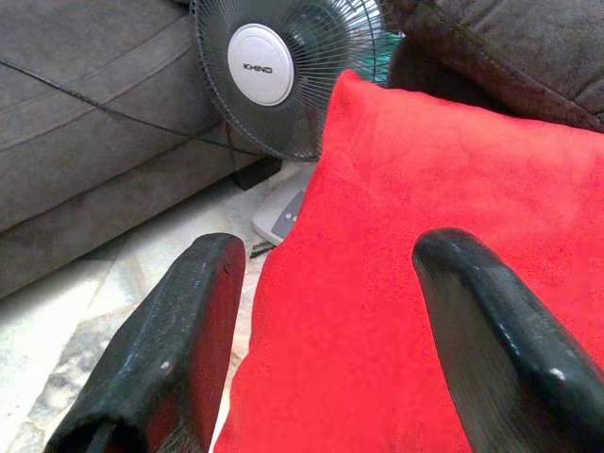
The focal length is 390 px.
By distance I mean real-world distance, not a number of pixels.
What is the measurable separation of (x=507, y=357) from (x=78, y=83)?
2.109 ft

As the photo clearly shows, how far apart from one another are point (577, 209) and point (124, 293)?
0.761 meters

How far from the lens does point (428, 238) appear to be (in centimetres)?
9.8

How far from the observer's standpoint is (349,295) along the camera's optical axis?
303 mm

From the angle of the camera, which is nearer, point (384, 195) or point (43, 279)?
point (384, 195)

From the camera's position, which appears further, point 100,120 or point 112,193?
point 112,193

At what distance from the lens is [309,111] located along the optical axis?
20.36 inches

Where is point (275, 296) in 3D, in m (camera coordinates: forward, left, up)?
(0.371, 0.028, -0.071)

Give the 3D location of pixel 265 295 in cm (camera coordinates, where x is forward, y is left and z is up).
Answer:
(39.0, 3.9, -7.4)

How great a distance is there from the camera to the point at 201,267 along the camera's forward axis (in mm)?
75

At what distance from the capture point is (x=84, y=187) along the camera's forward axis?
62.6 centimetres

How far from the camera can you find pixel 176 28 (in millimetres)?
610

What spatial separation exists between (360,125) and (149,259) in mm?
639

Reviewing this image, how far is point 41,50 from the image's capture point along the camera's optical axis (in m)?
0.536

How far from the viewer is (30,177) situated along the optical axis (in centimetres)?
55.4

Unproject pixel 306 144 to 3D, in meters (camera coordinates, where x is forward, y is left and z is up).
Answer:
(0.571, -0.004, 0.116)

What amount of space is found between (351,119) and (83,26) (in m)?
0.481

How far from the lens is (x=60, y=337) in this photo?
2.292 feet

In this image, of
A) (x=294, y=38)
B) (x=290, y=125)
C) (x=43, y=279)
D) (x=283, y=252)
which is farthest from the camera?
(x=43, y=279)

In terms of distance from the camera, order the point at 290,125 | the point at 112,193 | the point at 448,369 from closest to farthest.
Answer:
the point at 448,369
the point at 290,125
the point at 112,193

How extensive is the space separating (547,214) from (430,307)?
182mm

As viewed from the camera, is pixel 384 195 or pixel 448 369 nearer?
pixel 448 369

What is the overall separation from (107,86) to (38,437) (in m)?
0.543
